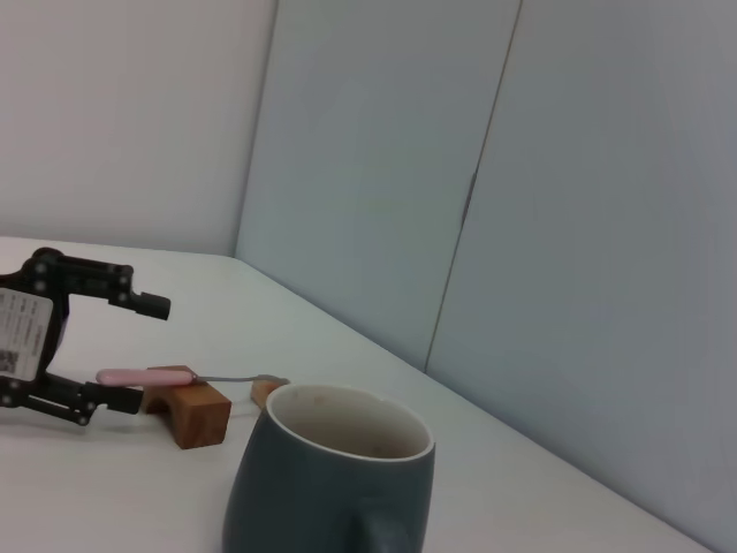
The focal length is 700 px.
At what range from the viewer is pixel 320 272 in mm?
842

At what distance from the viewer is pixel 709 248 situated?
0.49 metres

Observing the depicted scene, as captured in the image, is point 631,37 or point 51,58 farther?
point 51,58

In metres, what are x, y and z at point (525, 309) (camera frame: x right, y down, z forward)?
(0.131, 0.027, 0.610)

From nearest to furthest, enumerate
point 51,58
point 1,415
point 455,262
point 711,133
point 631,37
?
point 1,415, point 711,133, point 631,37, point 455,262, point 51,58

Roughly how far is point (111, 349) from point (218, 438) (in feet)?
0.53

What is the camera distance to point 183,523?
1.175 feet

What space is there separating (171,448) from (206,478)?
0.04 m

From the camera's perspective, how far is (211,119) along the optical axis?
3.018 feet

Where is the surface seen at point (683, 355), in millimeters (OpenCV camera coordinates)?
(220, 55, 503)

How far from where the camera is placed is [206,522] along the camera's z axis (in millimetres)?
364

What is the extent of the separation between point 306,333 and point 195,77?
15.13 inches

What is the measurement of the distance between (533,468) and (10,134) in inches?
25.87

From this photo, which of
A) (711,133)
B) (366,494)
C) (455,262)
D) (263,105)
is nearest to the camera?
(366,494)

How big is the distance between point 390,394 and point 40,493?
318 millimetres

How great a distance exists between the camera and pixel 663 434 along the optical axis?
0.51 metres

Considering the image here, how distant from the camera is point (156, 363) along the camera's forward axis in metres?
0.55

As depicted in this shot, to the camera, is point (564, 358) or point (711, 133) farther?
point (564, 358)

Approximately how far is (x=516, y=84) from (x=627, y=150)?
130 millimetres

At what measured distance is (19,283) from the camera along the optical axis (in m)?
0.38

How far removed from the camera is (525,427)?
23.87 inches

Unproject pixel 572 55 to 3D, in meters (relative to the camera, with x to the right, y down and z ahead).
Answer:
(0.162, -0.183, 0.581)

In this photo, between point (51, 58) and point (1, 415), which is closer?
point (1, 415)
